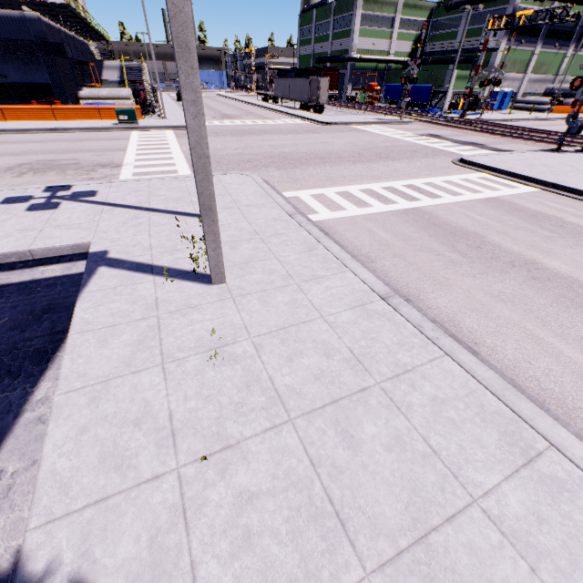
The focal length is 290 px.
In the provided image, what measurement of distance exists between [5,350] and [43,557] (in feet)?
13.4

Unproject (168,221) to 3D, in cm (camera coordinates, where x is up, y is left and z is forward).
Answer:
(189, 335, 791)

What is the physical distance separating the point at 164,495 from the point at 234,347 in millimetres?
1910

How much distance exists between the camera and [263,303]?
5.11 metres

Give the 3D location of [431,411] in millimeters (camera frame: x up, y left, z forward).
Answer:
(-1444, -1685, 3514)

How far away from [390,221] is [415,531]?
7907 mm

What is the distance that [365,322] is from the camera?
4.79m

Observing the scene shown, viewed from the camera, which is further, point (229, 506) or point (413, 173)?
point (413, 173)

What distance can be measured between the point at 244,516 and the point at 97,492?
1423mm

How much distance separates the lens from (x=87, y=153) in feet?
51.3

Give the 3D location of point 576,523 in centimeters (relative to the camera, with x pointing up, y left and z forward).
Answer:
(-210, -258, 264)

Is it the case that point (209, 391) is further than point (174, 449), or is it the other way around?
point (209, 391)

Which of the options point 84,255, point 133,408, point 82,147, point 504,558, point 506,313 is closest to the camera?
point 504,558

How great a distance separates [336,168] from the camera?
14195mm

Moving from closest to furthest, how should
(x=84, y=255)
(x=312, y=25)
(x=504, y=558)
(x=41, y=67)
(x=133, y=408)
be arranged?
(x=504, y=558)
(x=133, y=408)
(x=84, y=255)
(x=41, y=67)
(x=312, y=25)

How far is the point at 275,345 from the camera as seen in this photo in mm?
4316

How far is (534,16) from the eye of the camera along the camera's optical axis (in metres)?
43.6

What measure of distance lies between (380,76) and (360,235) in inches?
2494

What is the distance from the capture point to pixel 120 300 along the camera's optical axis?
16.7 ft

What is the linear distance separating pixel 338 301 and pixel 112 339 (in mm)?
3657

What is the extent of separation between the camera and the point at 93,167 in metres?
13.4

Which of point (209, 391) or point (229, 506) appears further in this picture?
point (209, 391)

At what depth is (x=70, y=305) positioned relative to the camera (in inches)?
233
